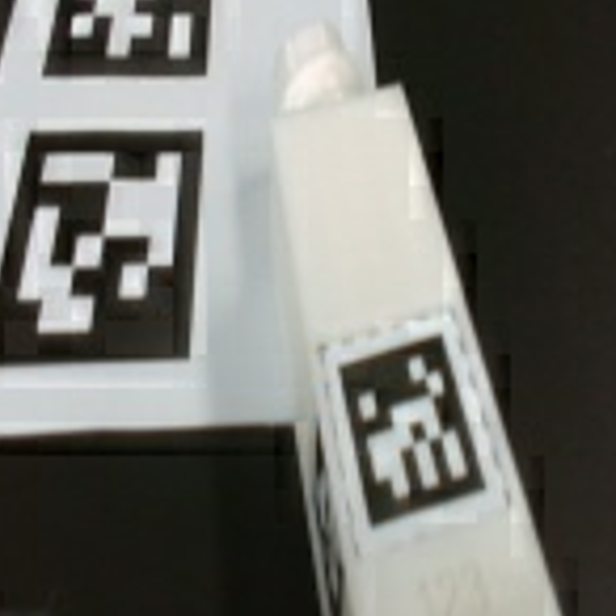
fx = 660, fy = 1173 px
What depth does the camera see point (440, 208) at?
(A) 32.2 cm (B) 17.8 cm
B
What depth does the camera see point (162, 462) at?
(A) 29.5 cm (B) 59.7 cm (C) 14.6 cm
C
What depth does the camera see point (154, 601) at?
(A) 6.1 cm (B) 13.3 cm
B
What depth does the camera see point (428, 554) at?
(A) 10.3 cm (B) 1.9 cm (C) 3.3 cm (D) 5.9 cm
A
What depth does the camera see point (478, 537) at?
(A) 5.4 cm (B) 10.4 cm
B
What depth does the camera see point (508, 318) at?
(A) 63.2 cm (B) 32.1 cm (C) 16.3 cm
C
